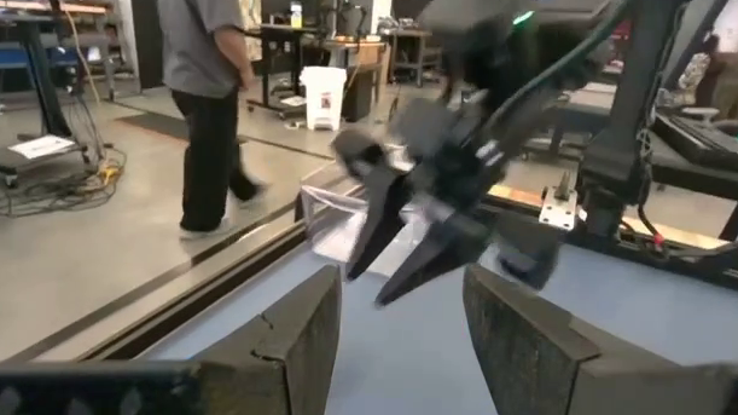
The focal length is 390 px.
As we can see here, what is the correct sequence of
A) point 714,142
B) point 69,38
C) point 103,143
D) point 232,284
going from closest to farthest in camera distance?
point 232,284 < point 714,142 < point 69,38 < point 103,143

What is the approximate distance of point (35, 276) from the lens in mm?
1717

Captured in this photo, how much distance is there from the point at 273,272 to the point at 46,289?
174.1 cm

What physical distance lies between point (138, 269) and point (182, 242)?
0.906 ft

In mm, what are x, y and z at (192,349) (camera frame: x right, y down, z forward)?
(-164, 131, 359)

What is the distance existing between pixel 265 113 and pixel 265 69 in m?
0.524

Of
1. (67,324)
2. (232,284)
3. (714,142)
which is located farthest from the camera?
(67,324)

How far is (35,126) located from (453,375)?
4127mm

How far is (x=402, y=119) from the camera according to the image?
264 mm

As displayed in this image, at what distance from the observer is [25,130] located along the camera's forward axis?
3106 mm

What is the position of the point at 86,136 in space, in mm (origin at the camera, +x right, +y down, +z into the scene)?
(-2284, -575, 3131)

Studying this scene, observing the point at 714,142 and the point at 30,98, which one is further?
the point at 30,98

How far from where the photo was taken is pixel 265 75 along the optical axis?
4709mm

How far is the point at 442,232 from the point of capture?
0.272m

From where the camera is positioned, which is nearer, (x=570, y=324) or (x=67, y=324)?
(x=570, y=324)

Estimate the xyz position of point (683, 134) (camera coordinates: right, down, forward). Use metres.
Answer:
(0.742, -0.171, 0.918)

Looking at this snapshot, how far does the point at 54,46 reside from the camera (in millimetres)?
2914

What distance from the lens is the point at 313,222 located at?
48.8 centimetres

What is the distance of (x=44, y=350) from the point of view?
136.4 cm

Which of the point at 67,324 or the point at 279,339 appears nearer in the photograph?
the point at 279,339

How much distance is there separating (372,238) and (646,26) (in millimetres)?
412

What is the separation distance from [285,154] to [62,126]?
170.8 cm

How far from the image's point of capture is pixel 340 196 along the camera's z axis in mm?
444
